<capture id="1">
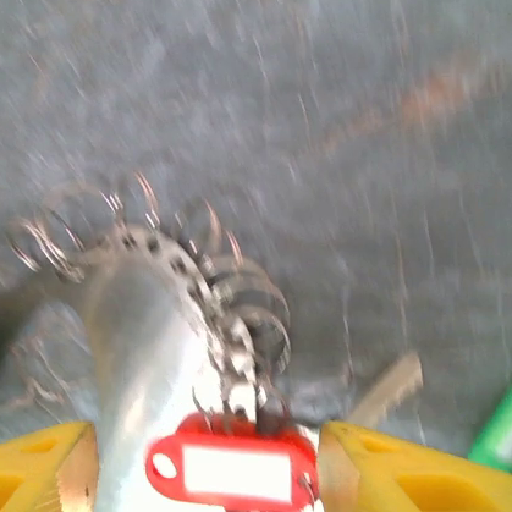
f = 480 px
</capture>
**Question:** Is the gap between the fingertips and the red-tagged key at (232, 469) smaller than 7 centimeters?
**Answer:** yes

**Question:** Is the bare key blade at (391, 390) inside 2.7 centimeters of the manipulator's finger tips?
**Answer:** no

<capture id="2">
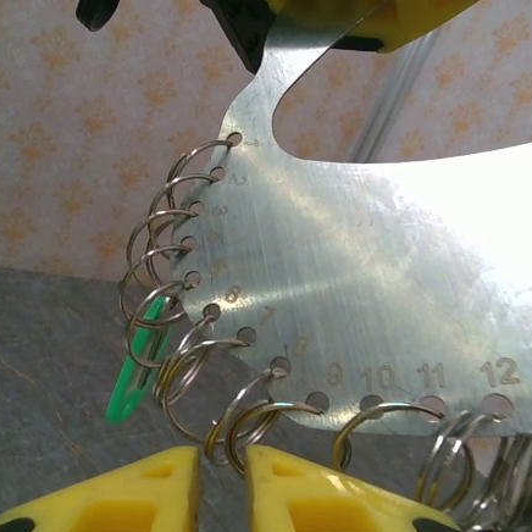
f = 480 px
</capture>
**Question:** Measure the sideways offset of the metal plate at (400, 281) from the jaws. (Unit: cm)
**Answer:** 3.2 centimeters to the right

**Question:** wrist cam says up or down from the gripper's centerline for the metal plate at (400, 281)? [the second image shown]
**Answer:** up

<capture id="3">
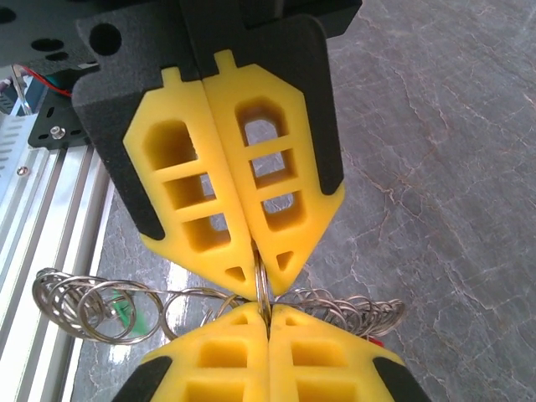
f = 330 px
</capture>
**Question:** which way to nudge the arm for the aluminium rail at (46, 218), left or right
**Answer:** left

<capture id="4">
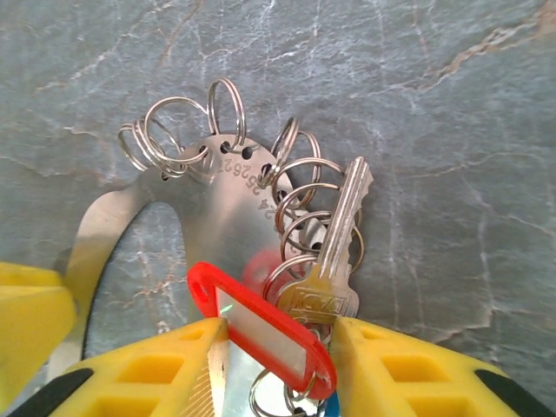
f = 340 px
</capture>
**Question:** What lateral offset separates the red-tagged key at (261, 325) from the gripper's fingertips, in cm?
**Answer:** 0.5 centimeters to the left

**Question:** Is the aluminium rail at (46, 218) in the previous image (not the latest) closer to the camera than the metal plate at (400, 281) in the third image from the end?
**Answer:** no

